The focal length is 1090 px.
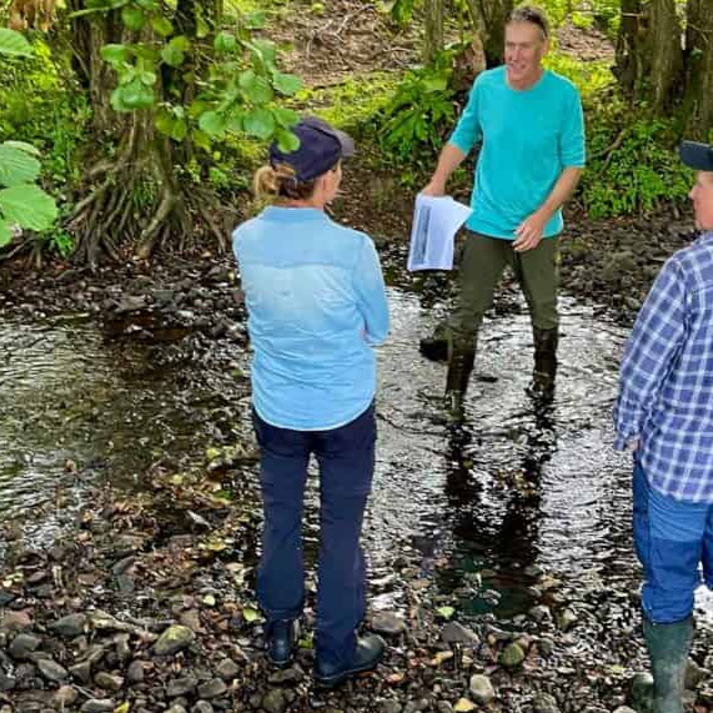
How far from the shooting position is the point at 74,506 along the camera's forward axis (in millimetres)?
5479

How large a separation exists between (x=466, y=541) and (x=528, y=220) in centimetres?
176

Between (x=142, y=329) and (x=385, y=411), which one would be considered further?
(x=142, y=329)

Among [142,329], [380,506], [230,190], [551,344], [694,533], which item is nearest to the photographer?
[694,533]

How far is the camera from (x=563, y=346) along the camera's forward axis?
7396 mm

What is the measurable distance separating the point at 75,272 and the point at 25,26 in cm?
561

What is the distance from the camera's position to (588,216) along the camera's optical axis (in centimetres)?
972

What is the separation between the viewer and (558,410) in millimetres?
6479

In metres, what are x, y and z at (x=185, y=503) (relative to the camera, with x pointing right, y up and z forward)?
(-0.86, -0.74, 5.47)

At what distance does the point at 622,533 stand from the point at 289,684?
1.95 meters

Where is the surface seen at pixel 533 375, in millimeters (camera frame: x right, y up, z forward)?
(1116, -121, 6872)

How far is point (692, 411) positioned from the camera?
344 cm

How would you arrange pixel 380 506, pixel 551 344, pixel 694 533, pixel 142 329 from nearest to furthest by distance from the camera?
pixel 694 533 → pixel 380 506 → pixel 551 344 → pixel 142 329

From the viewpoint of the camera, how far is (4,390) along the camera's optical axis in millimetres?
6869

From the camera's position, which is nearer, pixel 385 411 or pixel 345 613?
pixel 345 613

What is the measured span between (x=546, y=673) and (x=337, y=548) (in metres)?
1.01

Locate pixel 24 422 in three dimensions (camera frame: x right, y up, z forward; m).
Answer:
(-1.94, -0.39, 6.45)

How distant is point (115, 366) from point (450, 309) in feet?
8.06

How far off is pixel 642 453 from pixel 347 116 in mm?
8374

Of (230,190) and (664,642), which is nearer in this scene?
(664,642)

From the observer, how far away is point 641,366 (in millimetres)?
3464

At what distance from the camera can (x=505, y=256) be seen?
613cm

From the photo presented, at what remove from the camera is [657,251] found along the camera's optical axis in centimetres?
891
